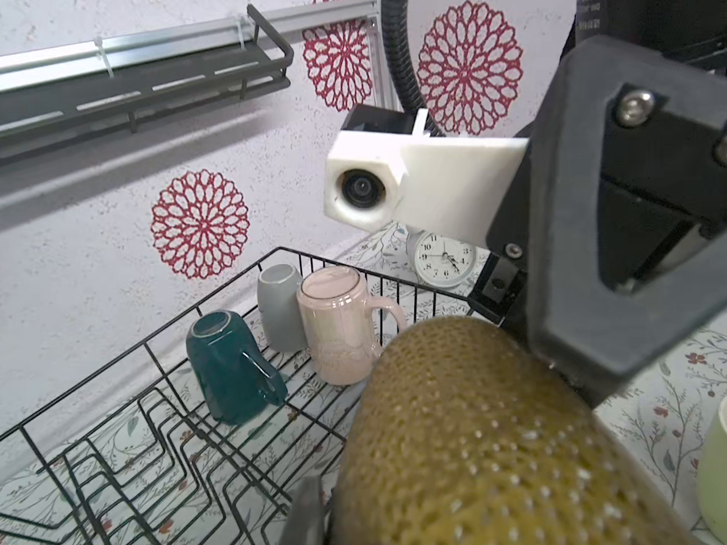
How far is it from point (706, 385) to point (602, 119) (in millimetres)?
484

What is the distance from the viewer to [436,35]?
716mm

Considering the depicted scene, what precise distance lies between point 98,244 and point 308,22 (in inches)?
17.74

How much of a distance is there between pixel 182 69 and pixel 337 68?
0.34 metres

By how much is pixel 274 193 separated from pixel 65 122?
0.34 metres

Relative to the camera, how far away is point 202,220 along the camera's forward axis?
0.60 m

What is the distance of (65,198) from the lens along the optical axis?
46.9cm

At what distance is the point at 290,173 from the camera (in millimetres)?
707

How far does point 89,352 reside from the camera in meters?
0.52

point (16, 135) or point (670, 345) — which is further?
point (16, 135)

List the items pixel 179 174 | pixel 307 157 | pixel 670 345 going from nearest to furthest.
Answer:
pixel 670 345 → pixel 179 174 → pixel 307 157

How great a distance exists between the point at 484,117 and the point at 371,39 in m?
0.27

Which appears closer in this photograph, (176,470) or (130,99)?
(130,99)

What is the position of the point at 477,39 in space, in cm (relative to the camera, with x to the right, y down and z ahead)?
(19.2, -37.1, 67.3)

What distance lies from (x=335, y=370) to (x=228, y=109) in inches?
16.31

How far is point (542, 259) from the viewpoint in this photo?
0.07 m

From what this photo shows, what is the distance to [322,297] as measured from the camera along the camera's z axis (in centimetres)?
42.3

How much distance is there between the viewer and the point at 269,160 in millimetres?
669

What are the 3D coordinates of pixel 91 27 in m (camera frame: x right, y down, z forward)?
(-0.322, -0.272, 0.445)

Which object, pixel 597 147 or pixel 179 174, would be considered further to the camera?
pixel 179 174

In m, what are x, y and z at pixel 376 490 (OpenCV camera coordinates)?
(0.002, 0.035, 0.065)

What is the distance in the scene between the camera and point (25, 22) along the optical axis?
40.2 cm

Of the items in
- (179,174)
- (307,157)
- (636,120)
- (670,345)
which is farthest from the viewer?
(307,157)
